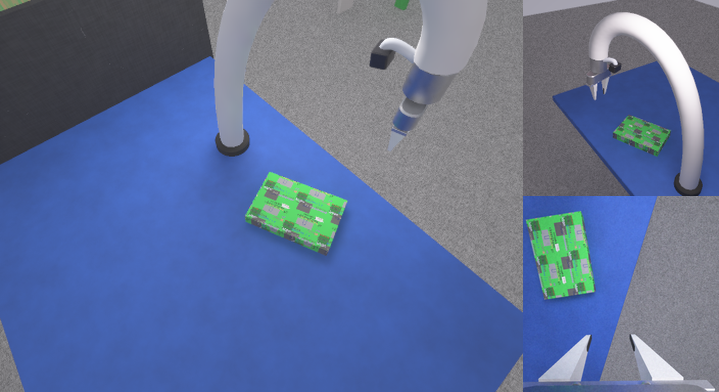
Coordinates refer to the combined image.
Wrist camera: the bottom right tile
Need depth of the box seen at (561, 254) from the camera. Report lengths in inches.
11.0 inches
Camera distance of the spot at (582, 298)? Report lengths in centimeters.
32.8 centimeters
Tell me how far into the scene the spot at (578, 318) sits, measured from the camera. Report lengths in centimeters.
33.4 centimeters
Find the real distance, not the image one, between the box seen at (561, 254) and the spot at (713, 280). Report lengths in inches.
60.3 inches
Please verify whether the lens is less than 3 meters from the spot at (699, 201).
yes
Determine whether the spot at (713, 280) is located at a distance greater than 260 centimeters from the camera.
no
